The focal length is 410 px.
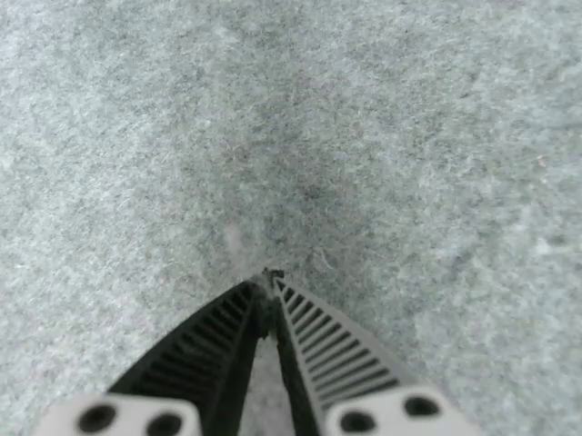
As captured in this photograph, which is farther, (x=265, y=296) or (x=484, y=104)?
(x=484, y=104)

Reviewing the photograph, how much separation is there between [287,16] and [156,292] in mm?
132

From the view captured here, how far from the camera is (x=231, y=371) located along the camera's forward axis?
9.2 cm

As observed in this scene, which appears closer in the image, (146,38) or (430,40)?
(430,40)

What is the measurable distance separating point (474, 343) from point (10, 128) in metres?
0.228

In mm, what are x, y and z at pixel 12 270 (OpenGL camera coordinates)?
(-123, -23, -182)

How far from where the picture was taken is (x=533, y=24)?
15.3 cm

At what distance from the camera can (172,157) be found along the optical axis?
17.8 cm

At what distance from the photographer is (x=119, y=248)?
0.172 meters

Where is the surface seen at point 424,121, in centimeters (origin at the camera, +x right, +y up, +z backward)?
(5.0, 3.6, -15.4)

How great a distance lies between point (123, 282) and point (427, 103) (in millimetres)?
139

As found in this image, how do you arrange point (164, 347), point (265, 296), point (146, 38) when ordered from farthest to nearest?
point (146, 38), point (265, 296), point (164, 347)

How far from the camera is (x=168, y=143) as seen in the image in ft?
0.592

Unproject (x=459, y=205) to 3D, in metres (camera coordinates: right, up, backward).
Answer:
(0.059, 0.004, -0.144)

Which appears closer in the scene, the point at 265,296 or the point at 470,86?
the point at 265,296

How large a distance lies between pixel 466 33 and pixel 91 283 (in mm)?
180

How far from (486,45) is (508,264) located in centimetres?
8.3

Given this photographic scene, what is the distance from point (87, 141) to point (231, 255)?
9.2 centimetres

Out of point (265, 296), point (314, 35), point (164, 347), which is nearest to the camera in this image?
point (164, 347)

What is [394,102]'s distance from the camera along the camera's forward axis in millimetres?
159

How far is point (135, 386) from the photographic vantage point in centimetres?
8.1

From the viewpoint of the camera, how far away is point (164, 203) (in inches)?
6.81

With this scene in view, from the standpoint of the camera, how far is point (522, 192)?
140mm
